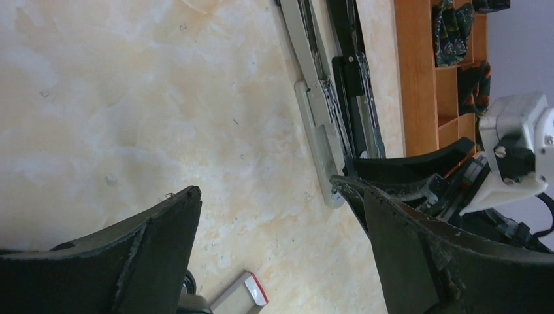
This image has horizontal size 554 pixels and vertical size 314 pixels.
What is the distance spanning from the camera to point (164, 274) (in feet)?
0.339

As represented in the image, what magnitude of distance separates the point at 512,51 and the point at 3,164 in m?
0.745

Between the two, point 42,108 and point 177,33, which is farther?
point 177,33

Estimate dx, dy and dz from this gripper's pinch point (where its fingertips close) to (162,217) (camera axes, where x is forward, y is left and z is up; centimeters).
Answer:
(-4.7, 4.3, -0.3)

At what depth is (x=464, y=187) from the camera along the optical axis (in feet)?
0.662

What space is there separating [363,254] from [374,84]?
0.234 metres

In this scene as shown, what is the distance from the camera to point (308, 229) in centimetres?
31.3

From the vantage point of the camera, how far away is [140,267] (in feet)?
0.282

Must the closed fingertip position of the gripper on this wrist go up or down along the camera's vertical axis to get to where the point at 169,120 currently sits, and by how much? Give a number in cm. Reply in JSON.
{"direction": "up", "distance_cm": 4.7}

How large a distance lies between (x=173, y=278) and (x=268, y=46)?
21.7cm

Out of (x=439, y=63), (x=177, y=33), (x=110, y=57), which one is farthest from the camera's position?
(x=439, y=63)

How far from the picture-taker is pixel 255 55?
25.5 centimetres

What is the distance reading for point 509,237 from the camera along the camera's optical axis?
0.205m

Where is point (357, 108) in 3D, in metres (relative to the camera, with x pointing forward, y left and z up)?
(0.334, -0.090, 0.058)

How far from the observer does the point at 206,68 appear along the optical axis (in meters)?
0.226

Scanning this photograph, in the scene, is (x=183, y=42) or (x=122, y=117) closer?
(x=122, y=117)

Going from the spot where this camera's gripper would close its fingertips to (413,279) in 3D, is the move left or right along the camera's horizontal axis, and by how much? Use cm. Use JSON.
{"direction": "right", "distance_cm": 4.4}

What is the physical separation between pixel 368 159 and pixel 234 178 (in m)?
0.142

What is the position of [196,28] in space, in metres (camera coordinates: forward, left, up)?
(0.218, 0.066, 0.100)

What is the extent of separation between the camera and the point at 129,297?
0.263ft

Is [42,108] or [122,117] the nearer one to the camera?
[42,108]

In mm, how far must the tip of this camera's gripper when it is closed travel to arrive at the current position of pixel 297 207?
156

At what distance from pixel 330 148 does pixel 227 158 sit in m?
0.119

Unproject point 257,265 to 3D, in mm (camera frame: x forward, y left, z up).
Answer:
(269, 23, -104)

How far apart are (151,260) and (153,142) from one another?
0.420 ft

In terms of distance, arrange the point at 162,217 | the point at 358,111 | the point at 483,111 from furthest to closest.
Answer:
the point at 483,111, the point at 358,111, the point at 162,217

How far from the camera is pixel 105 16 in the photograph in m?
0.179
